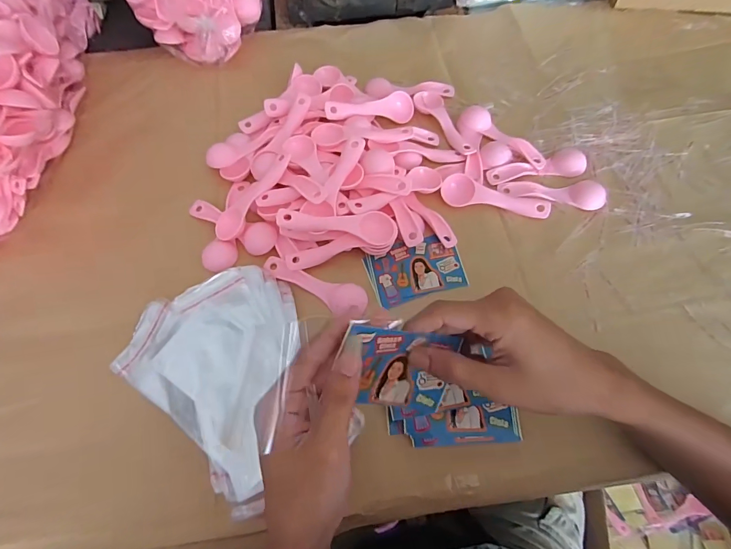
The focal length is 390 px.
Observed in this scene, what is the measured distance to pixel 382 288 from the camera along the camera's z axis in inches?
15.38

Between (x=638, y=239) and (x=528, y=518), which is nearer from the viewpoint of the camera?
(x=638, y=239)

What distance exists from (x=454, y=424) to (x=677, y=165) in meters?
0.388

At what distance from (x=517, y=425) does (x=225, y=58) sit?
55.9 cm

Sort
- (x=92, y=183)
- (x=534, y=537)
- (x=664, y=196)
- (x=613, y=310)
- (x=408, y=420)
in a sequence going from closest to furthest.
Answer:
(x=408, y=420) → (x=613, y=310) → (x=664, y=196) → (x=92, y=183) → (x=534, y=537)

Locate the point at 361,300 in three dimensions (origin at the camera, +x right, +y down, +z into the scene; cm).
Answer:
(-0.4, 2.5, 37.6)

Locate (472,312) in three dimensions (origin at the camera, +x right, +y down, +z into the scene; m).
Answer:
(0.068, 0.024, 0.247)

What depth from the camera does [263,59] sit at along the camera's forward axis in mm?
541

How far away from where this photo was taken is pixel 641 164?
0.439 m

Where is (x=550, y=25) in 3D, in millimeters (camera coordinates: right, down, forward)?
(260, -349, 546)

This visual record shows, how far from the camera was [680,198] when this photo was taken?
1.370ft

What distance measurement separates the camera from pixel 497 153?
0.443 meters

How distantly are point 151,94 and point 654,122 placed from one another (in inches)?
24.74

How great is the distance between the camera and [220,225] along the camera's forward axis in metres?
0.406

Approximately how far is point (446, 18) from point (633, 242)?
403 millimetres

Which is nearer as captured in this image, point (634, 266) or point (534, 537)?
point (634, 266)

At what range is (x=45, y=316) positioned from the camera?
43.7 cm

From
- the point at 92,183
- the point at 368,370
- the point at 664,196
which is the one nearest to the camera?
the point at 368,370

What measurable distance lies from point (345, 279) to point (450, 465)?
19.4 centimetres

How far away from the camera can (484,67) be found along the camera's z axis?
0.514 metres

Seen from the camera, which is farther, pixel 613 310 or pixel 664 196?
pixel 664 196

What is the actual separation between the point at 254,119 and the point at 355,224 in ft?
0.693

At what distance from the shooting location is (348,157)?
0.404 metres
